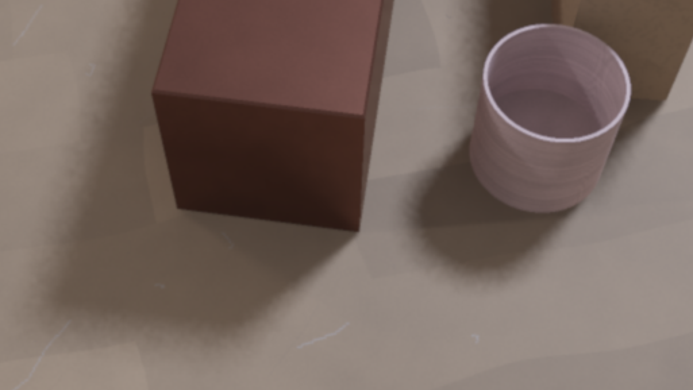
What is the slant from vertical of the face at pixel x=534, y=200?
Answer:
0 degrees
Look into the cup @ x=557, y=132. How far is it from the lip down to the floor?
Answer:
3 cm
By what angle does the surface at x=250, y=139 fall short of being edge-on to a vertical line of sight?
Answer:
0 degrees
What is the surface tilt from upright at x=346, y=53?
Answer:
90 degrees
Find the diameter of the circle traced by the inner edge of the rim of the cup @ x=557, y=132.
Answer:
4 cm
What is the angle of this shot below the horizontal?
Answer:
60 degrees
